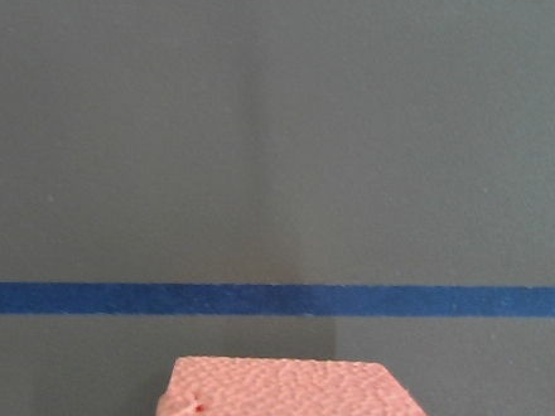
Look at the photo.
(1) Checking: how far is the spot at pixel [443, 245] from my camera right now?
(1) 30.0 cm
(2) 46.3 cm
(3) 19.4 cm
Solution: 3
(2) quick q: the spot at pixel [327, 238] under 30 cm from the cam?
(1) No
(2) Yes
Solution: 2
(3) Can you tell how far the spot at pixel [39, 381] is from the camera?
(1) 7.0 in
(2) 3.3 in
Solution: 1
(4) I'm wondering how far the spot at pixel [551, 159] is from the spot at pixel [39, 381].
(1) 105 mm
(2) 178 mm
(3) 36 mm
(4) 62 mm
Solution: 2
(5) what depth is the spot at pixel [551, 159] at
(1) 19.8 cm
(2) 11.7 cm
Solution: 1
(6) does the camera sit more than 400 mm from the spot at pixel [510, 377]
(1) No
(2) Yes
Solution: 1
